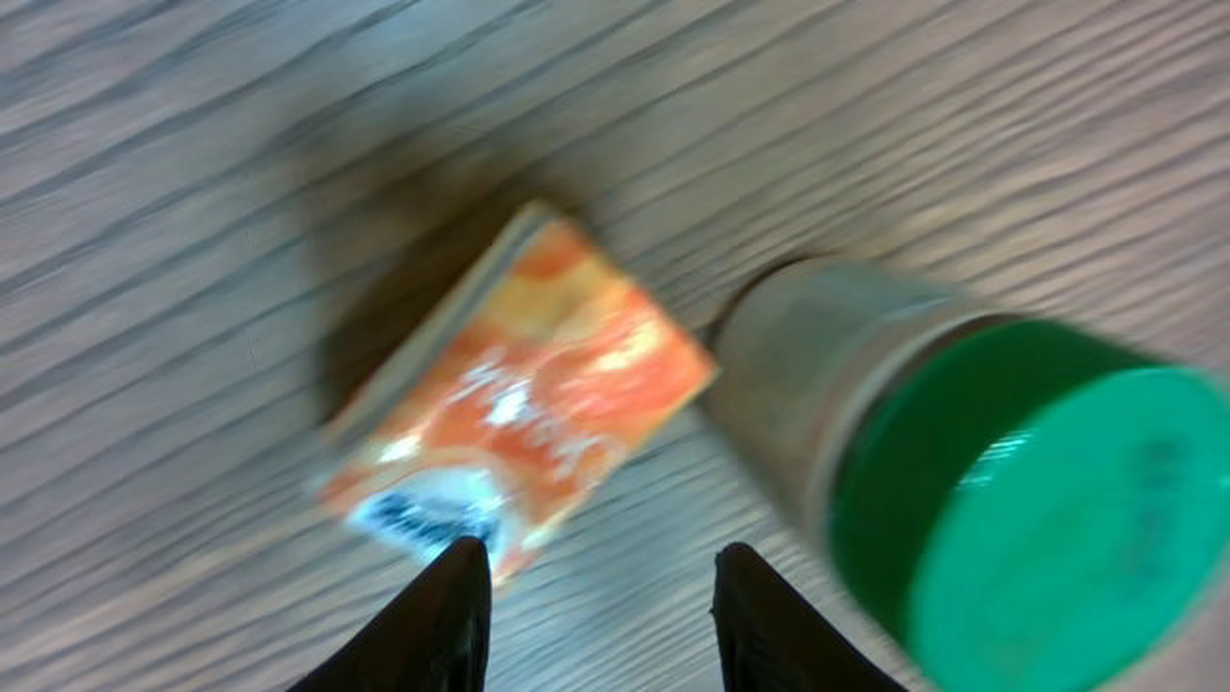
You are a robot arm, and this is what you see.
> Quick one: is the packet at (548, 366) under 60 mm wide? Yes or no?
Yes.
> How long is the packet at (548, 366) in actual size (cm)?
6.9 cm.
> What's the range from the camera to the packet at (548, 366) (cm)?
11.7 cm.
